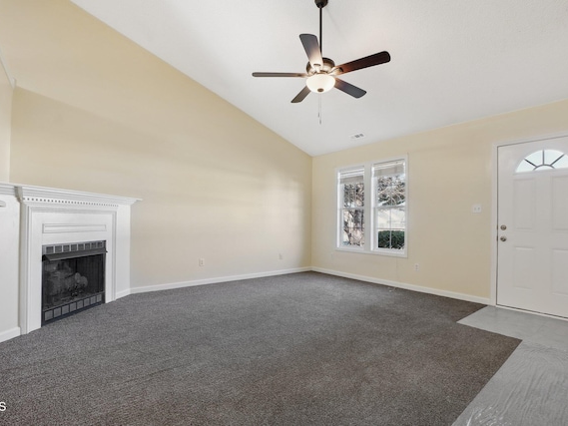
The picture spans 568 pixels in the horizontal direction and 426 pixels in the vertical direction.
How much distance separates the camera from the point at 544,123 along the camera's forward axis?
133 inches

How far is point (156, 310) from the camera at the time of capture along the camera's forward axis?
351 centimetres

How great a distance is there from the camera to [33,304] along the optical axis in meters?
2.89

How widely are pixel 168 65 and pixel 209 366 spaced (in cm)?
445

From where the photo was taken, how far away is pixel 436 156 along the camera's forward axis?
171 inches

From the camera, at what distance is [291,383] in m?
1.93

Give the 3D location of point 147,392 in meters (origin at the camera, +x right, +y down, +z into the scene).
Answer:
(-0.86, 1.13, 1.84)

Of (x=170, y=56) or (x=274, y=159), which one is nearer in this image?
(x=170, y=56)

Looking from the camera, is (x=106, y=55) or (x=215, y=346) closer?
(x=215, y=346)

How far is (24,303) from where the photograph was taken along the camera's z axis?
2.82 m

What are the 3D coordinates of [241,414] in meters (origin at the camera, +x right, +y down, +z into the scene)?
(-0.24, 1.13, 1.63)

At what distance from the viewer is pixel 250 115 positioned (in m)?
5.48

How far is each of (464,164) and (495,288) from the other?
1743 mm

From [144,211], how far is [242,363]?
304cm

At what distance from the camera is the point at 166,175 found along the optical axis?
459 cm

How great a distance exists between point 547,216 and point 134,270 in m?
5.47

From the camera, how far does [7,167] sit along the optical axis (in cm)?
340

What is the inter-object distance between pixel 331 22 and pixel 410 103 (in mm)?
1611

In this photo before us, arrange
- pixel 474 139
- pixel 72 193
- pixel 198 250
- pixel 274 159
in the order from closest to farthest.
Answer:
pixel 72 193
pixel 474 139
pixel 198 250
pixel 274 159

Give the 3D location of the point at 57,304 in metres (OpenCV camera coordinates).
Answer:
(-2.44, 0.99, 3.19)

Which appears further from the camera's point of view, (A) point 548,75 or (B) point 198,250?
(B) point 198,250

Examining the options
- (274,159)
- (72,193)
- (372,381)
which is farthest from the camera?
(274,159)

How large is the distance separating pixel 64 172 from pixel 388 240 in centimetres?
497
